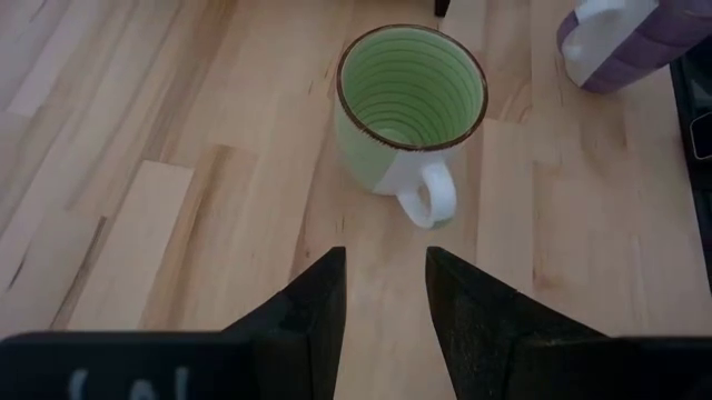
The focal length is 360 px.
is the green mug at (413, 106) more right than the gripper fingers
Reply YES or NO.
YES
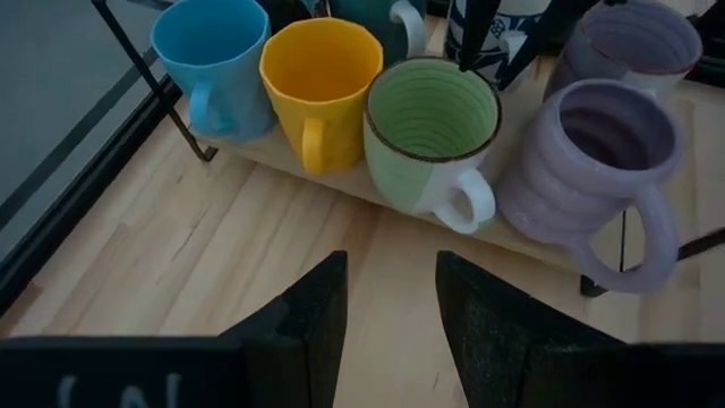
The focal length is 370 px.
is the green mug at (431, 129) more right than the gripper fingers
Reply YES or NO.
YES
